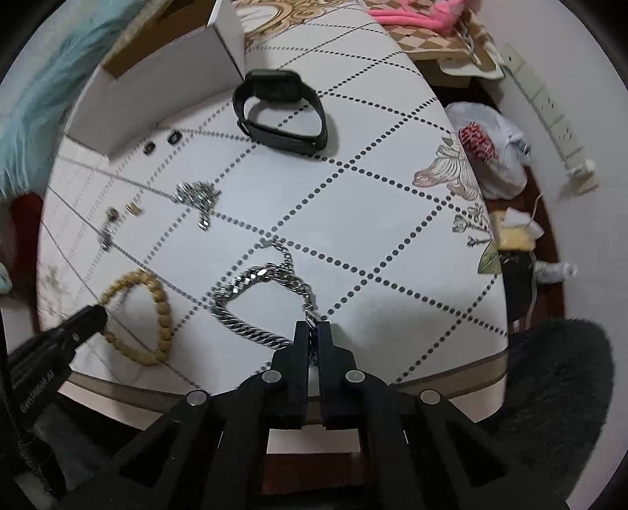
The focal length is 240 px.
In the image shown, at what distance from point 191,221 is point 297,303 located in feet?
0.301

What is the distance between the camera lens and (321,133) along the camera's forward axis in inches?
5.13

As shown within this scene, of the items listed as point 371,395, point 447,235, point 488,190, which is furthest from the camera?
point 488,190

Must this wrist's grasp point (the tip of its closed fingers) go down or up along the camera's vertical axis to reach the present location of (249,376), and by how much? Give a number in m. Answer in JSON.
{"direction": "down", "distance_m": 0.030}

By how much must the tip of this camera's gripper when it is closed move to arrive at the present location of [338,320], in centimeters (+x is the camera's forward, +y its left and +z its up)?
(0.1, -1.3, 0.7)

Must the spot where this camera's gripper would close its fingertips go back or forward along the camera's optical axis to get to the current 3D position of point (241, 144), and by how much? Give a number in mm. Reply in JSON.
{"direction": "forward", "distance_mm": 20}

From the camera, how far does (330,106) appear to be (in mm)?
143

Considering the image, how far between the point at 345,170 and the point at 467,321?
0.380 ft

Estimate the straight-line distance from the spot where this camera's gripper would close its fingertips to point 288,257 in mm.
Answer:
45

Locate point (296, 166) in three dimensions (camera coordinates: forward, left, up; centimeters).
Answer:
(14.1, 1.0, 6.2)

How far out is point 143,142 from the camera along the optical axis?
0.168m

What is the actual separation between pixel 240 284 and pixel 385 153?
120 mm

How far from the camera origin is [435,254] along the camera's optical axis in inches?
4.93

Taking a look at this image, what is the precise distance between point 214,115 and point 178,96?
47mm

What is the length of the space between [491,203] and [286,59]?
628 mm

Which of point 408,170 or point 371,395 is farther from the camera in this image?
point 408,170

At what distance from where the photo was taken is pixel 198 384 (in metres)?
0.138

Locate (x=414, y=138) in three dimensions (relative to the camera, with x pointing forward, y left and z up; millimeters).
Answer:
(132, -67, 84)

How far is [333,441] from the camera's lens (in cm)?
12.2

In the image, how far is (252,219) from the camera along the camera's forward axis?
142mm

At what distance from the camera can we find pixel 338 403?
2.77 inches

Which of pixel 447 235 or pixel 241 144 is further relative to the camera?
pixel 241 144

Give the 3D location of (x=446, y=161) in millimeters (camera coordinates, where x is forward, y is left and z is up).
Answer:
(128, -86, 68)

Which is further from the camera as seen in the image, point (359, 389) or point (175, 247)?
point (175, 247)

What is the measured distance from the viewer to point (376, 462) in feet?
0.141

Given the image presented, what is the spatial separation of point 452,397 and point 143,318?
0.221 metres

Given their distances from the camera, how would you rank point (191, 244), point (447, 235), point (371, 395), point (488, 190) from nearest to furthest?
point (371, 395) < point (447, 235) < point (191, 244) < point (488, 190)
